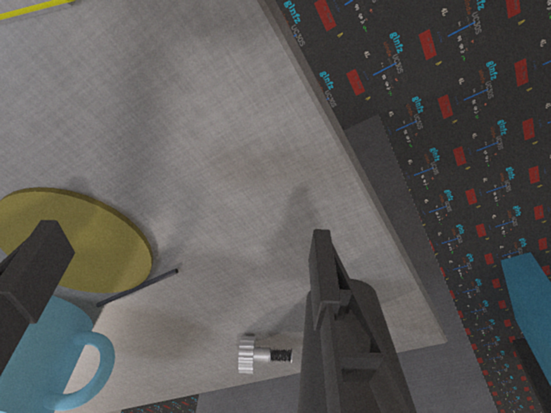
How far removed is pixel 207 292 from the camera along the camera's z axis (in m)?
0.25

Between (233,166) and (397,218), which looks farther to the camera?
(397,218)

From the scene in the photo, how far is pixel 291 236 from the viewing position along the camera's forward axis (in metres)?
0.20

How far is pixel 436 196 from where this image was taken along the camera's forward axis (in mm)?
1294

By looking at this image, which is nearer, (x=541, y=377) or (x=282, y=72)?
(x=282, y=72)

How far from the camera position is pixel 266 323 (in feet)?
0.90

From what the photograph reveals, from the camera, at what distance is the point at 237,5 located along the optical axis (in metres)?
0.12

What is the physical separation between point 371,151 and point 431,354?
1.908 feet

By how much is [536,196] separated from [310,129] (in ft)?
4.84

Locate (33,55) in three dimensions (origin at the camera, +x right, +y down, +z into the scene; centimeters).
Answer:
(-9.8, -6.1, 13.9)

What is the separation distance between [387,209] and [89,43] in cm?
74.0

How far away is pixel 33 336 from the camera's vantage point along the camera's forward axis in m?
0.24

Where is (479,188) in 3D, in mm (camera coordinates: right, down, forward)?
(754, -65, 1262)

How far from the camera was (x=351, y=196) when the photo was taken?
18.3 cm

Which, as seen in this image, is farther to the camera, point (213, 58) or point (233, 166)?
point (233, 166)

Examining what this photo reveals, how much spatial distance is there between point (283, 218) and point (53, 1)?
0.444 feet

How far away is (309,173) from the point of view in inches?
6.83
